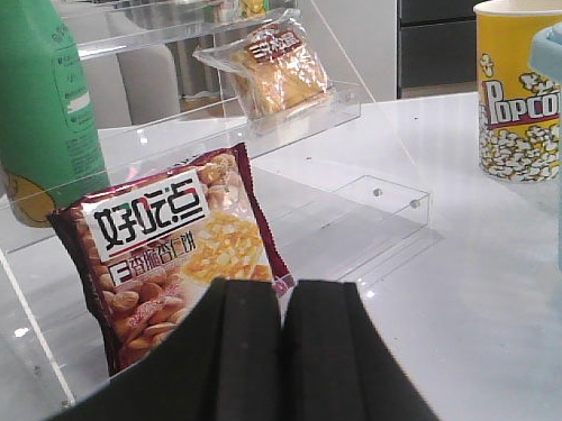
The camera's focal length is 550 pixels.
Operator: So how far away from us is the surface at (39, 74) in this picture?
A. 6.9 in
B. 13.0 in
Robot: B
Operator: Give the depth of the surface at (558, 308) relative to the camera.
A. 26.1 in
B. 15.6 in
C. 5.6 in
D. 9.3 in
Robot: B
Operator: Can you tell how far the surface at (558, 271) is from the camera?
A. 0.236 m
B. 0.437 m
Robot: B
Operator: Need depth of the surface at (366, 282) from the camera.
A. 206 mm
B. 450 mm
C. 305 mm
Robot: B
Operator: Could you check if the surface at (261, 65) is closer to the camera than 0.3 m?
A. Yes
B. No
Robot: B
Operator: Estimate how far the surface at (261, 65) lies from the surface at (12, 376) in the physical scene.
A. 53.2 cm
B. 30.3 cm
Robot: B
